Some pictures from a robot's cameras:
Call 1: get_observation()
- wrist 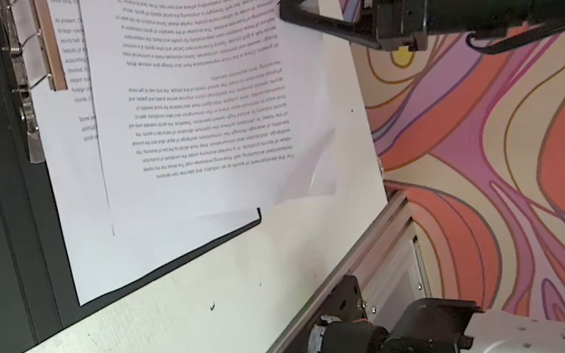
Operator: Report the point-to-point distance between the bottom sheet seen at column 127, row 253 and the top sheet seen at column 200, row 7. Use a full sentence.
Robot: The bottom sheet seen at column 127, row 253 and the top sheet seen at column 200, row 7 sit about 22.0 cm from each other.
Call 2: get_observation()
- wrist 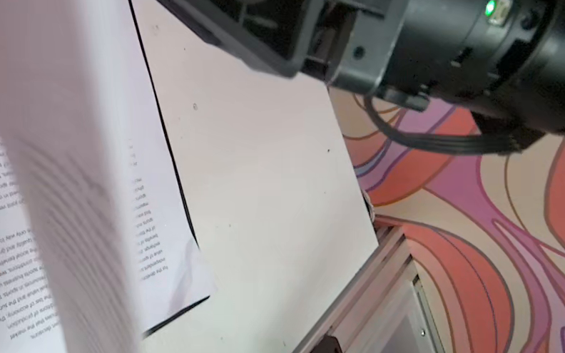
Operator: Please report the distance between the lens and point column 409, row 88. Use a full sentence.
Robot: Along the camera's viewing axis, point column 409, row 88 is 19.2 cm out.
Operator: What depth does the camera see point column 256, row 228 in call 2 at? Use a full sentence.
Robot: The distance between the lens and point column 256, row 228 in call 2 is 47.5 cm.
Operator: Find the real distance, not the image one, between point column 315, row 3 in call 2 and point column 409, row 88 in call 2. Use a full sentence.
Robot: The real-world distance between point column 315, row 3 in call 2 and point column 409, row 88 in call 2 is approximately 7.2 cm.
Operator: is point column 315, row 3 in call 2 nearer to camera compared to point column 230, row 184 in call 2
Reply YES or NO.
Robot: YES
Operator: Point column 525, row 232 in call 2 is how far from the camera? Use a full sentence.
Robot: The depth of point column 525, row 232 in call 2 is 62.4 cm.
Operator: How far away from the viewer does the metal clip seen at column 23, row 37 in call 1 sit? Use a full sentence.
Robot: The depth of the metal clip seen at column 23, row 37 in call 1 is 28.0 cm.
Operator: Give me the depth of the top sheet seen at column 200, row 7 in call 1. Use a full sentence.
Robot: Judging by eye, the top sheet seen at column 200, row 7 in call 1 is 43.2 cm from the camera.
